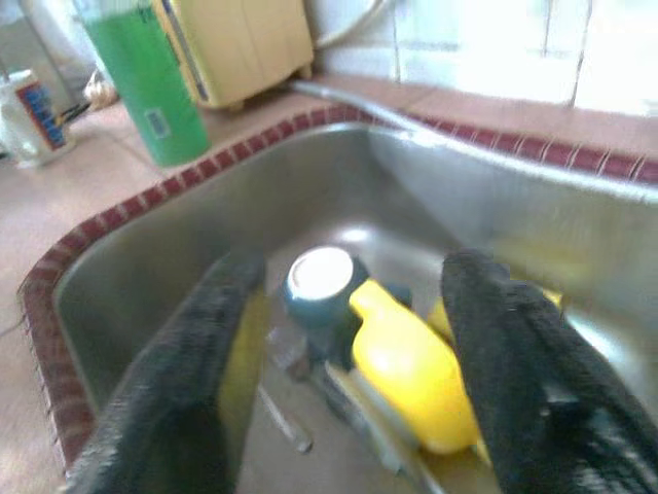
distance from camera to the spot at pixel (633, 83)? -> 29.3 centimetres.
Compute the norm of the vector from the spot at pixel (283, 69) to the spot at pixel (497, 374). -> 47.1 centimetres.
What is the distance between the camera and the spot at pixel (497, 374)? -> 7.0 centimetres.
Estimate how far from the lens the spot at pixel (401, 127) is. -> 37.4 centimetres.
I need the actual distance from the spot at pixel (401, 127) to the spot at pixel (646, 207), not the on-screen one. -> 19.8 centimetres.
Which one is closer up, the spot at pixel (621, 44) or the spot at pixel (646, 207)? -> The spot at pixel (646, 207).
